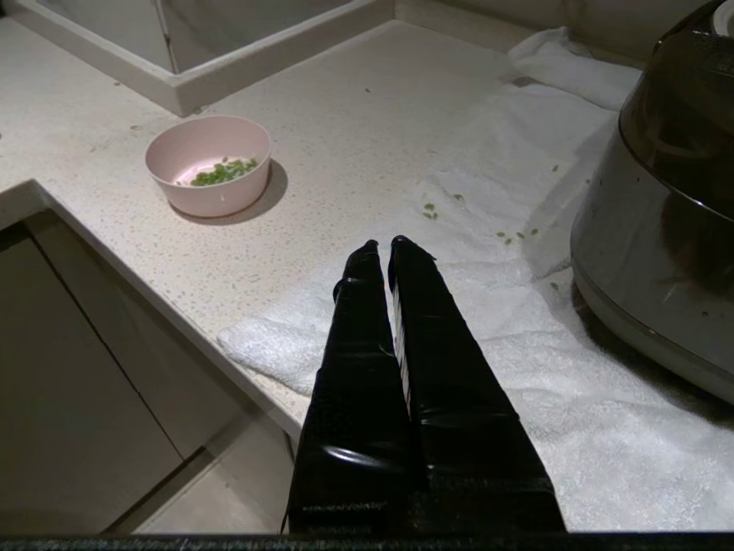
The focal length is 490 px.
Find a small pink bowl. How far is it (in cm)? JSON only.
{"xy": [217, 136], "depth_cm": 51.5}
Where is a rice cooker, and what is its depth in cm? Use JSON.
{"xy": [706, 228], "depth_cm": 23.7}
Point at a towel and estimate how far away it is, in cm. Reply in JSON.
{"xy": [662, 460], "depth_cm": 29.7}
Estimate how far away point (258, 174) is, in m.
0.454
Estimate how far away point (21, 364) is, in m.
0.640
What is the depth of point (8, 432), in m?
0.680
